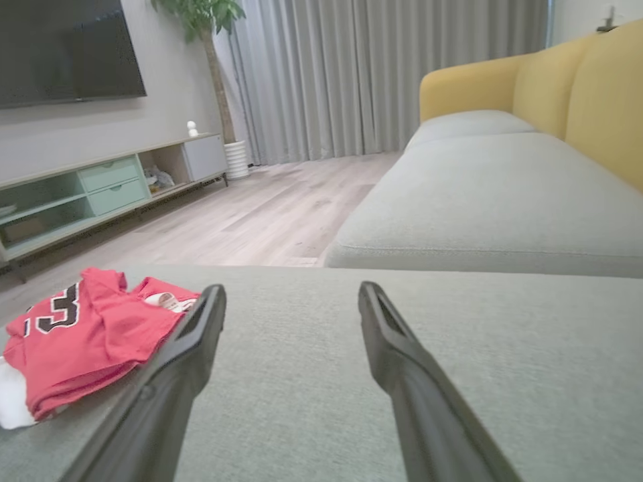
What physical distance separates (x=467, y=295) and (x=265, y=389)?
0.214 meters

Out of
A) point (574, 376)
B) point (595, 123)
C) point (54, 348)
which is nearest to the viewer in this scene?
point (574, 376)

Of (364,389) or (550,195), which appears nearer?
(364,389)

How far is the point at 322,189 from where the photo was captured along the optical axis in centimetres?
249.1

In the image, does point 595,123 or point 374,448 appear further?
point 595,123

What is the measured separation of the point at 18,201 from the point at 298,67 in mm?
2842

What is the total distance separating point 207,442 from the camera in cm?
20.1

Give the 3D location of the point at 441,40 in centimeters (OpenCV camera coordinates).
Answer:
(104.0, -174.7, 310.4)

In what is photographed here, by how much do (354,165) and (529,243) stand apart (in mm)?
2748

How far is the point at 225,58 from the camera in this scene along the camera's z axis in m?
3.603

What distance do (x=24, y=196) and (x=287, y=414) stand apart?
222.0 centimetres

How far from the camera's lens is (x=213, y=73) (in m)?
3.137

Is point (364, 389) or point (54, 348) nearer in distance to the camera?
point (364, 389)

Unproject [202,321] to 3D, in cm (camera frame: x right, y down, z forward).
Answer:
(-3.3, 2.2, 8.7)

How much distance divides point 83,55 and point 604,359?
2832 mm

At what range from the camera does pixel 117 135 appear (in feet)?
7.804

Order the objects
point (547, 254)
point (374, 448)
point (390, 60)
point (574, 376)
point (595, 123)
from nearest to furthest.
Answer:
1. point (374, 448)
2. point (574, 376)
3. point (547, 254)
4. point (595, 123)
5. point (390, 60)

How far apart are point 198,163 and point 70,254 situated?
1215 millimetres

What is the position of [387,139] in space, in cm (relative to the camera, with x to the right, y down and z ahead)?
(66.0, -102.6, 353.6)

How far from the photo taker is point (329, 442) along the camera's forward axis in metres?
0.192

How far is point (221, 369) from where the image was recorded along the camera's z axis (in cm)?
26.2

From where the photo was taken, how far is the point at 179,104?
2947 millimetres

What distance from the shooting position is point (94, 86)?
2121 mm
